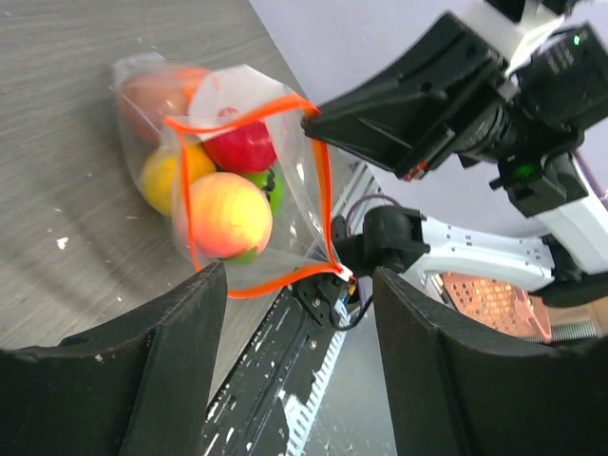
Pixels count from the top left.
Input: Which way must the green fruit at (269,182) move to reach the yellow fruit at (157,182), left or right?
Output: Left.
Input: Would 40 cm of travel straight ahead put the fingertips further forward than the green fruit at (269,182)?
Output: Yes.
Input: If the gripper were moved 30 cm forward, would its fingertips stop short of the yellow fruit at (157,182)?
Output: No.
